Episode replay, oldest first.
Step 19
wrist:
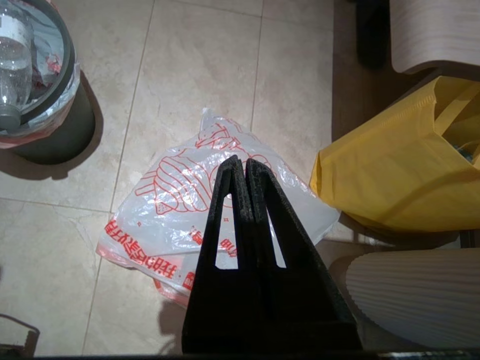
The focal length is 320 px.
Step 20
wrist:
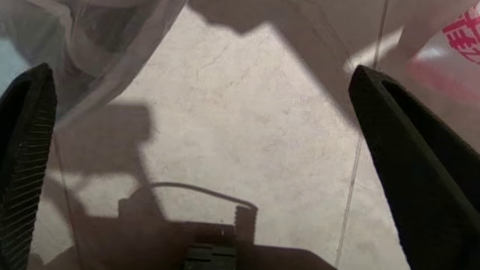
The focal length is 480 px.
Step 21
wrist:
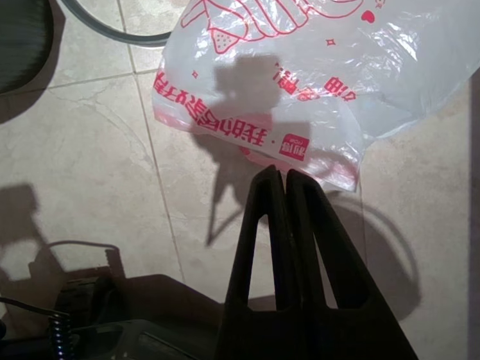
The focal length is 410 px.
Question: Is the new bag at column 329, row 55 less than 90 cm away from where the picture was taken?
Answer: yes

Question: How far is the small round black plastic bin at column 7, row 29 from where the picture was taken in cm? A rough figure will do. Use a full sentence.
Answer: The distance from the camera to the small round black plastic bin at column 7, row 29 comes out to 47 cm.

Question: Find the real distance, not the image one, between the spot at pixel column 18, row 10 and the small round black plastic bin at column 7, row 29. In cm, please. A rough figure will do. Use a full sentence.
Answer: The 3D distance between the spot at pixel column 18, row 10 and the small round black plastic bin at column 7, row 29 comes to 4 cm.

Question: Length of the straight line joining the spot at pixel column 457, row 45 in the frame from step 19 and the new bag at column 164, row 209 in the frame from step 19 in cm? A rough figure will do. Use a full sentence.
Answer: distance from the spot at pixel column 457, row 45 in the frame from step 19 to the new bag at column 164, row 209 in the frame from step 19 is roughly 55 cm

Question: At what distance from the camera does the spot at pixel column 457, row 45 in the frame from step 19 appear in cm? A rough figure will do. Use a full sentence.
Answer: Relative to the camera, the spot at pixel column 457, row 45 in the frame from step 19 sits at a depth of 48 cm.

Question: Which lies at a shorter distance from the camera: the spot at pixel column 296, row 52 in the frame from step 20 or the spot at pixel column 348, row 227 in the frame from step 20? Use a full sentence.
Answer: In the comparison between the spot at pixel column 296, row 52 in the frame from step 20 and the spot at pixel column 348, row 227 in the frame from step 20, the closer to the camera is the spot at pixel column 296, row 52 in the frame from step 20.

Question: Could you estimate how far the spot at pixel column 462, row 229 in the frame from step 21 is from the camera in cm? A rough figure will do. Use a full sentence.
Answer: The camera depth at the spot at pixel column 462, row 229 in the frame from step 21 is 67 cm.

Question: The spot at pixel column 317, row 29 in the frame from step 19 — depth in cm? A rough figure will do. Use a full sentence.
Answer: The image puts the spot at pixel column 317, row 29 in the frame from step 19 at a depth of 91 cm.

